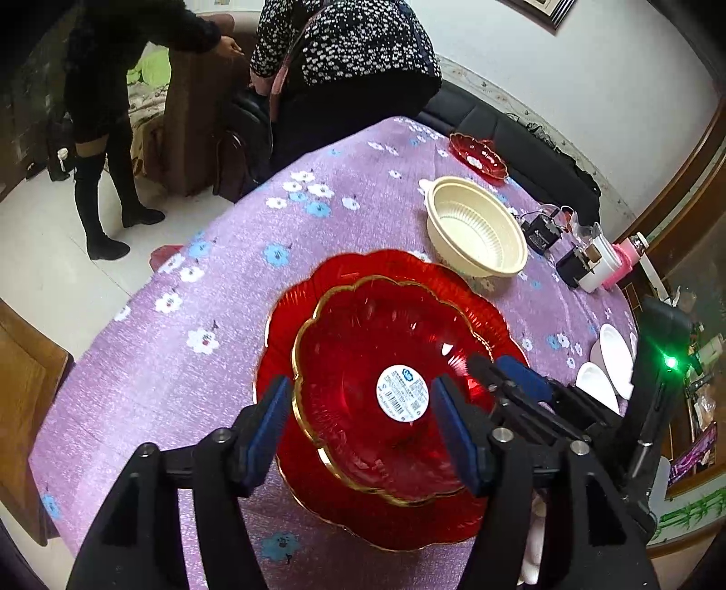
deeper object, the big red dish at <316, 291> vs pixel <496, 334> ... pixel <496, 334>
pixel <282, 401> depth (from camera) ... 98mm
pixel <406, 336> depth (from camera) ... 219mm
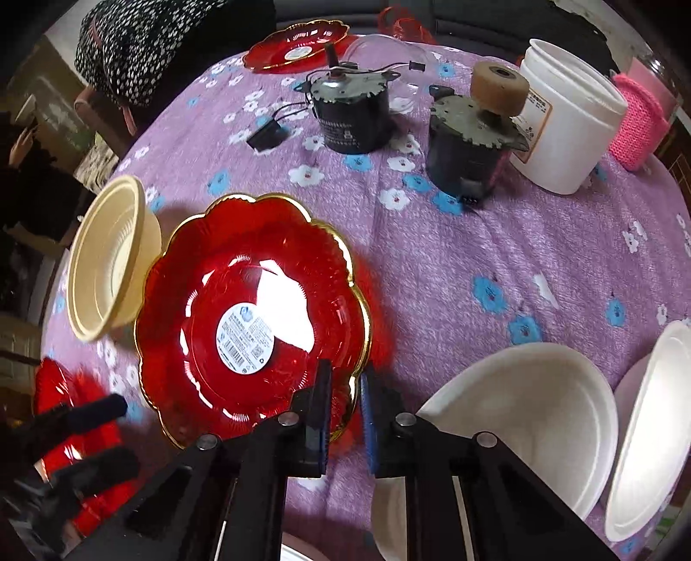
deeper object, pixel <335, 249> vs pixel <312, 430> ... pixel <335, 249>
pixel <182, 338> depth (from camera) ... 159mm
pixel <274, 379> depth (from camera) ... 143mm
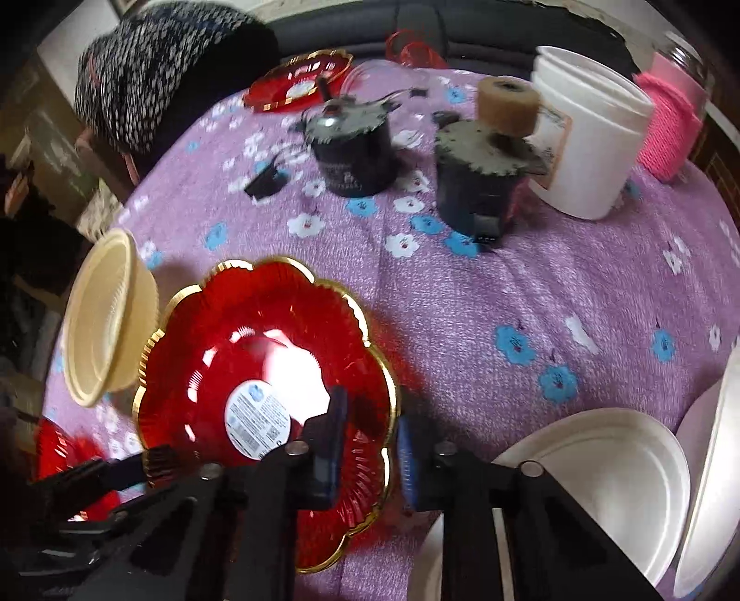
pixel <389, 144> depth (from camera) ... 166mm
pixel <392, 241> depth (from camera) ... 169mm
